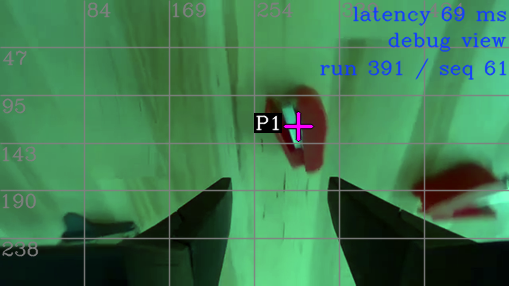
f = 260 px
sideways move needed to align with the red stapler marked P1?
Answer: Right 0.8 cm.
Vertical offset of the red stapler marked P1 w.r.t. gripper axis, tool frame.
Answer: Up 2.2 cm.
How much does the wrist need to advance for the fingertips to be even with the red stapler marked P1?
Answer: ~1.7 cm.
